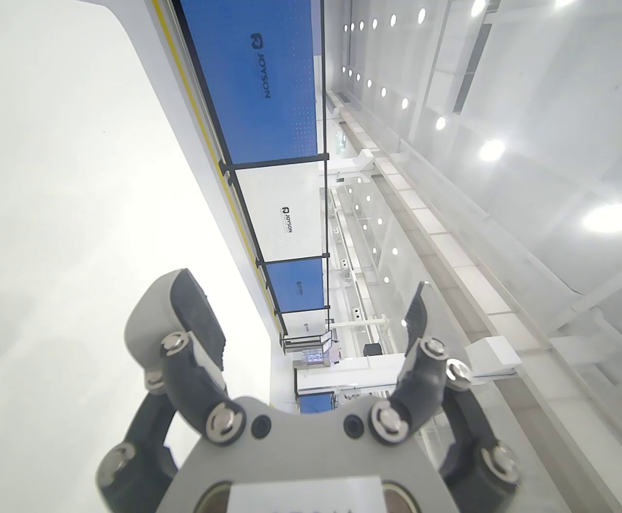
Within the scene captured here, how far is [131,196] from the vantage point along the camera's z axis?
254 millimetres

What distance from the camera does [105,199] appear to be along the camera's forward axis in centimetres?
21.9

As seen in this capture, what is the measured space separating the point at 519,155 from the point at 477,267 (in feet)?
4.880

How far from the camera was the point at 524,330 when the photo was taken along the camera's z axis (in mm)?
2585

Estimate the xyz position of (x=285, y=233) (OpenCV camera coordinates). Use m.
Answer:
(-0.182, -0.261, 2.238)

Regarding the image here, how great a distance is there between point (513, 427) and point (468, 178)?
3313 millimetres

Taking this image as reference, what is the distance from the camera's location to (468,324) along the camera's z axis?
10.404 ft

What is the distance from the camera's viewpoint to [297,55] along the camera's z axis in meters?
1.178

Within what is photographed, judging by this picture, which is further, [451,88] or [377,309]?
[377,309]

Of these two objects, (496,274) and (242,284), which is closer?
(242,284)

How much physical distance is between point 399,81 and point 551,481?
6.537 meters

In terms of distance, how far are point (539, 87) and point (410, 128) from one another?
7.424 ft

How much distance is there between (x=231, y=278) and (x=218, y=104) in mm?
1328

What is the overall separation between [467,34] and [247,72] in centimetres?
377.5

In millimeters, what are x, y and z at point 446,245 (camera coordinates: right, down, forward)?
(2321, -218, 3479)

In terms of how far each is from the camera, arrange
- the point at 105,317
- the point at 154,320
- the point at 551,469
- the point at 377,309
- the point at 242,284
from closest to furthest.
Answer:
the point at 154,320 → the point at 105,317 → the point at 242,284 → the point at 551,469 → the point at 377,309

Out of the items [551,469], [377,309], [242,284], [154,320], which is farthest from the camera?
[377,309]

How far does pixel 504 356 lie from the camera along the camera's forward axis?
2.346 m

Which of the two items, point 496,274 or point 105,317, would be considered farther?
point 496,274

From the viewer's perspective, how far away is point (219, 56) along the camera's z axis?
1167 millimetres

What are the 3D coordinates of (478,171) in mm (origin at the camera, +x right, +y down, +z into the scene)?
(2530, -1264, 3103)

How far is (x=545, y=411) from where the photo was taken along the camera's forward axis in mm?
2149

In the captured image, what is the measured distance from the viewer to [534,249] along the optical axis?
8.336 ft
